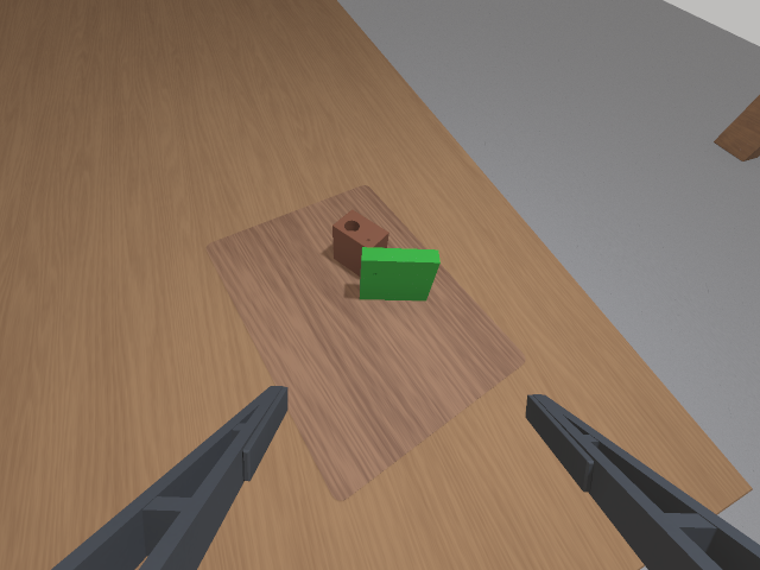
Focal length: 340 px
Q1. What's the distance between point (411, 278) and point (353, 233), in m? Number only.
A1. 0.106

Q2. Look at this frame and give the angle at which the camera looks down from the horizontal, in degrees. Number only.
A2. 56

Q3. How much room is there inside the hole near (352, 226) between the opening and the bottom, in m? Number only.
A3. 0.021

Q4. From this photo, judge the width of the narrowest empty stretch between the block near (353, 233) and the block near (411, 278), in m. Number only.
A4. 0.010

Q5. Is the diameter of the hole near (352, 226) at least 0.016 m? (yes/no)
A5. yes

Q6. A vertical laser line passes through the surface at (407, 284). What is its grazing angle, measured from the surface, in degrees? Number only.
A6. 0

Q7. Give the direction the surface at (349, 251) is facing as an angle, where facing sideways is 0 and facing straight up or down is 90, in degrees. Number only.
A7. 0

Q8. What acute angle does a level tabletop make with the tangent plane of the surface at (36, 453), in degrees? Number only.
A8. 0

